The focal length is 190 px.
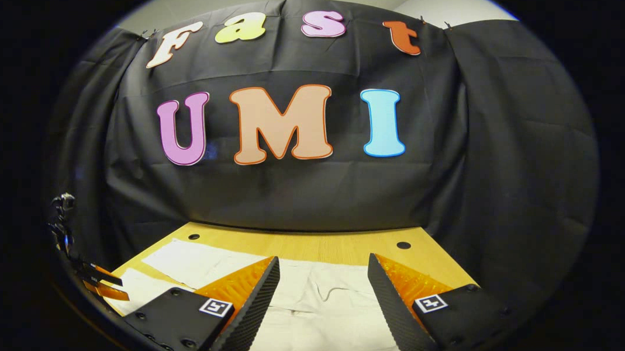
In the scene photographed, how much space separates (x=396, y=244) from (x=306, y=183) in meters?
0.420

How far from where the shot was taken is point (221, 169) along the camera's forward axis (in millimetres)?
627

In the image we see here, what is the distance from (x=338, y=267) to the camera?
472 mm

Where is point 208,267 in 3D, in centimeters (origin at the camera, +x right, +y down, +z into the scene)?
(-32.0, 31.1, 43.8)

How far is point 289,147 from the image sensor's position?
0.632 meters

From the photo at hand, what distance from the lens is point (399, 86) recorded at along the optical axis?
1.990ft

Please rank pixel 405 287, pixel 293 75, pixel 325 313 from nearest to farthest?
pixel 405 287
pixel 325 313
pixel 293 75

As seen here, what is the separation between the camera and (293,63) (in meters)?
0.578

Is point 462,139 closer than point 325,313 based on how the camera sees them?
No

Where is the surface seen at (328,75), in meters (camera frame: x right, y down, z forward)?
(0.054, -0.424, 0.602)

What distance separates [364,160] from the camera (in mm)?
649

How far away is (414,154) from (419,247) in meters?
0.398

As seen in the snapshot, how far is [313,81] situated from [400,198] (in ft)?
1.964

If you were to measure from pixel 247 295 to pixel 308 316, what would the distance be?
0.328m

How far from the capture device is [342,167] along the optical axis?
65.4 cm

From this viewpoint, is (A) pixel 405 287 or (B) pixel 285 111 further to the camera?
(B) pixel 285 111

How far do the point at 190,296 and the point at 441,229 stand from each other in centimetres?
95.5

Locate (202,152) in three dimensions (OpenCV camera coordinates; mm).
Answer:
(-401, -95, 593)

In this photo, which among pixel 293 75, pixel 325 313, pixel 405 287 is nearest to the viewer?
pixel 405 287

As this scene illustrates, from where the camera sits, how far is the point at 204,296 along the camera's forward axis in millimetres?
69

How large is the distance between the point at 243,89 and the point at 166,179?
0.515m

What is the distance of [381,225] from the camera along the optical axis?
0.705 metres

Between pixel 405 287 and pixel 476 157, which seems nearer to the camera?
pixel 405 287
